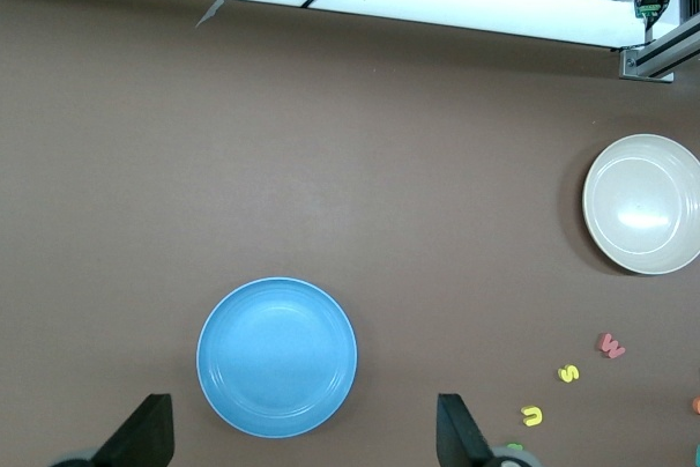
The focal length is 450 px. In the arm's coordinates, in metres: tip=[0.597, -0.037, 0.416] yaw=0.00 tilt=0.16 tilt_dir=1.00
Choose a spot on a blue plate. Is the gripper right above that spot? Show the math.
Blue plate: pixel (276, 356)
Where the gripper would land: (299, 297)
Error right in the picture ≈ -0.030 m
Error up in the picture ≈ -0.075 m
Picture right, in the arm's axes = (cos(yaw), sin(yaw)) = (cos(0.00), sin(0.00)) = (1.000, 0.000)
Picture up, in the arm's axes = (-sin(yaw), cos(yaw)) = (0.000, 1.000)
Move = error right * picture right + error up * picture up = -0.030 * (1.000, 0.000) + (-0.075) * (0.000, 1.000) = (-0.030, -0.075) m
Goal = tip + move = (0.597, -0.037) + (-0.030, -0.075) = (0.567, -0.112) m
Length of the move = sqrt((-0.030)^2 + (-0.075)^2) = 0.081 m
Lined up (within 0.02 m)? 0.081 >= 0.02, so no
